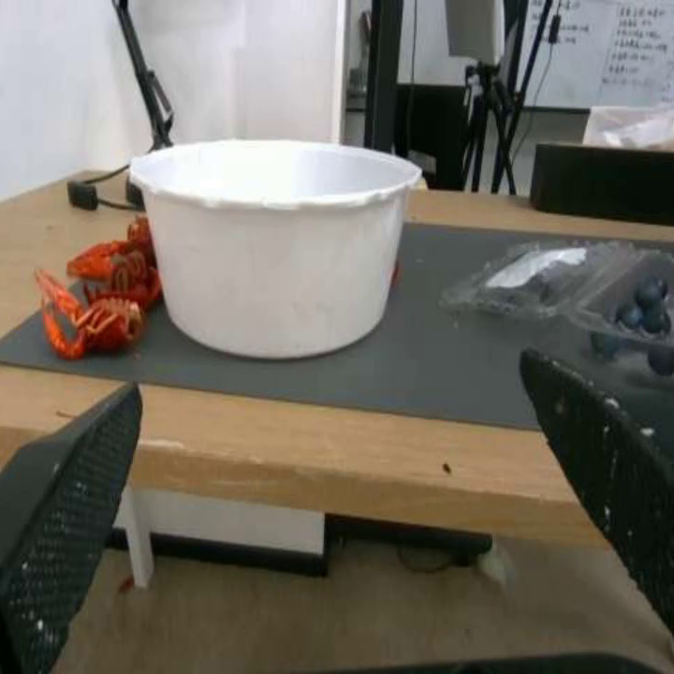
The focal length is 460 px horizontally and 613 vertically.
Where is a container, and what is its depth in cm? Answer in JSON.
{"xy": [276, 232], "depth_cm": 27.1}
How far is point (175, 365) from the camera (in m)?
0.312
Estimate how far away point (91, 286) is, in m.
0.423
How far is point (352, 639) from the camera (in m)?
1.018
